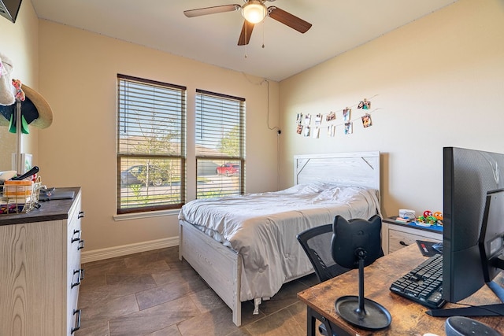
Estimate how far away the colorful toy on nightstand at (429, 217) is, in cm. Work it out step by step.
Edges: (416, 218), (442, 222)
Real size ~ 27.1 cm
Apparent size = sqrt((442 - 416)**2 + (222 - 218)**2) = 26 px
Focal length ~ 230 px
Depth = focal length * real size / apparent size = 230 * 27.1 / 26 = 239.7 cm
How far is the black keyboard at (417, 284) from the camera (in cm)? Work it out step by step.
Edges: (389, 287), (442, 287)
Real size ~ 18.8 cm
Apparent size = 442 - 389 = 53 px
Depth = focal length * real size / apparent size = 230 * 18.8 / 53 = 81.6 cm
